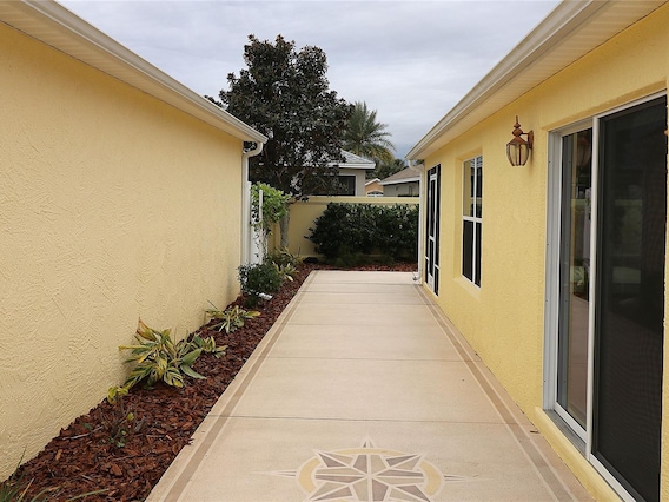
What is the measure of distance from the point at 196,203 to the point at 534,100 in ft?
15.0

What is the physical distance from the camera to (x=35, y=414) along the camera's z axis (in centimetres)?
428

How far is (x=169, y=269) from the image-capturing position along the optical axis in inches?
284

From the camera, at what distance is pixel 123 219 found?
227 inches

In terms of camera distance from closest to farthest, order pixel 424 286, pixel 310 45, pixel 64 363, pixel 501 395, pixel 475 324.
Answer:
pixel 64 363
pixel 501 395
pixel 475 324
pixel 424 286
pixel 310 45

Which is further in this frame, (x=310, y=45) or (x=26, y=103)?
(x=310, y=45)

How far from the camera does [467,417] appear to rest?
5420 mm

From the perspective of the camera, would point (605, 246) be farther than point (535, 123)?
No

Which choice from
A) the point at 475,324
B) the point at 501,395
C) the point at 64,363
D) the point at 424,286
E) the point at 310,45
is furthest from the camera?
the point at 310,45

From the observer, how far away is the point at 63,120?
182 inches

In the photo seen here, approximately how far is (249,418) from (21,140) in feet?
8.92

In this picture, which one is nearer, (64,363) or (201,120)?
(64,363)

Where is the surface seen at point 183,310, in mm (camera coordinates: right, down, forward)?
(-1777, 699, 7799)

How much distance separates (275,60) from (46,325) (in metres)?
14.5

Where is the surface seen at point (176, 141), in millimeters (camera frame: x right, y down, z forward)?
(-1775, -1220, 7439)

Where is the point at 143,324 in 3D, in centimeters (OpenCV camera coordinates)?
(-180, 69, 623)

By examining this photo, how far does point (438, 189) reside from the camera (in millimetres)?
11842

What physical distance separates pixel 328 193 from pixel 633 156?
53.7 ft

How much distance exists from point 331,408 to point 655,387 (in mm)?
2952

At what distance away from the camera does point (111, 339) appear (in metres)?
5.53

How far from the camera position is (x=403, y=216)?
61.3 ft

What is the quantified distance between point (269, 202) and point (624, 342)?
10.6 metres

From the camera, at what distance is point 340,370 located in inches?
273
